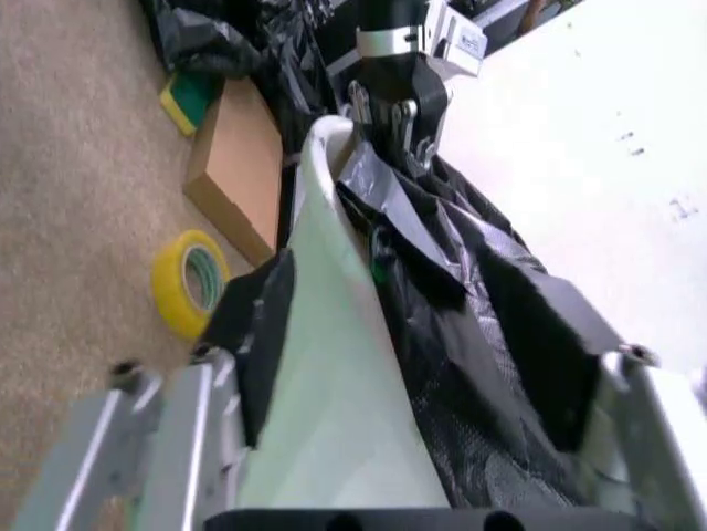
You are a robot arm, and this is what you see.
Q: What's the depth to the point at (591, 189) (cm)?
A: 53.9 centimeters.
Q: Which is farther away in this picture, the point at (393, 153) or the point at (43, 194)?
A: The point at (43, 194).
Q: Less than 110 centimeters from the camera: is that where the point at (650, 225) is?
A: Yep.
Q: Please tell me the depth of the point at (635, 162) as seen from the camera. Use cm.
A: 52.8 centimeters.
